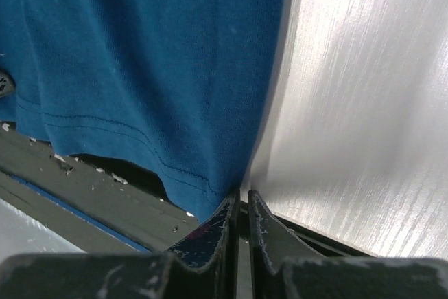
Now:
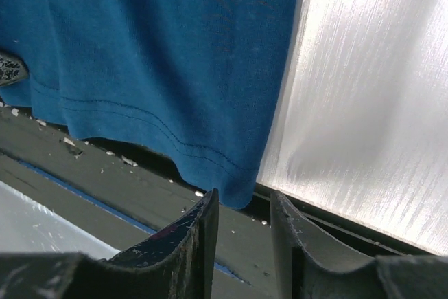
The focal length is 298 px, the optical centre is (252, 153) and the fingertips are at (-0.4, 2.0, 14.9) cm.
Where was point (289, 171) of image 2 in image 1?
[282, 193]
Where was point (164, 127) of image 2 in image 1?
[150, 144]
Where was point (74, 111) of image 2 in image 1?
[56, 127]
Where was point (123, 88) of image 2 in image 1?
[107, 103]
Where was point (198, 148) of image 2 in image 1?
[178, 171]
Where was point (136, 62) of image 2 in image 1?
[117, 78]
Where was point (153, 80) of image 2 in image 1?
[134, 96]
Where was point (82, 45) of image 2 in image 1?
[62, 59]
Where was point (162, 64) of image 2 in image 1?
[146, 81]
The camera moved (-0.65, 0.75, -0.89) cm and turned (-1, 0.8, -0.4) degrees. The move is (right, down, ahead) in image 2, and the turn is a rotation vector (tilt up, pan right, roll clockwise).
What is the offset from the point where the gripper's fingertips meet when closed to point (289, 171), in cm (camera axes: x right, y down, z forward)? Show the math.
Same point in image 1: (282, 193)
Lens distortion: small
Without the rotation = (282, 193) rotated by (1, -0.8, 0.4) degrees = (277, 188)
Disparity in y = 188 - 171 = 17 px
Pixels from centre = 188 - 153 = 35 px
Depth = (focal length * move down - pixels from centre * move ahead) / disparity = (298 * 0.75 - 35 * (-0.89)) / 17 = (223.5 - (-31.15)) / 17 = 254.65 / 17 = 15.0 cm
Right of the camera = (x - centre x) * depth / focal length = (289 - 252) * 15.0 / 298 = 1.9 cm
Down from the camera = (y - centre y) * depth / focal length = (171 - 153) * 15.0 / 298 = 0.9 cm
From the fingertips = (right, down, depth) - fingertips = (1.9, 0.9, 15.0) - (-0.4, 2.0, 14.9) = (2.3, -1.1, 0.1) cm
Between the fingers? maybe
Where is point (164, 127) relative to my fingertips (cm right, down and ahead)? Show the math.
Same point in image 1: (150, 144)
Lens distortion: small
Without the rotation = (150, 144) rotated by (1, -0.8, 0.4) degrees = (145, 138)
Disparity in x = 145 - 164 = -19 px
Pixels from centre = 145 - 252 = -107 px
Depth = (focal length * move right - pixels from centre * move ahead) / disparity = (298 * (-0.65) - (-107) * (-0.89)) / (-19) = (-193.7 - 95.23) / (-19) = -288.93 / (-19) = 15.2 cm
Right of the camera = (x - centre x) * depth / focal length = (164 - 252) * 15.2 / 298 = -4.5 cm
Down from the camera = (y - centre y) * depth / focal length = (127 - 153) * 15.2 / 298 = -1.3 cm
From the fingertips = (right, down, depth) - fingertips = (-4.5, -1.3, 15.2) - (-0.4, 2.0, 14.9) = (-4.1, -3.3, 0.3) cm
Between the fingers? no
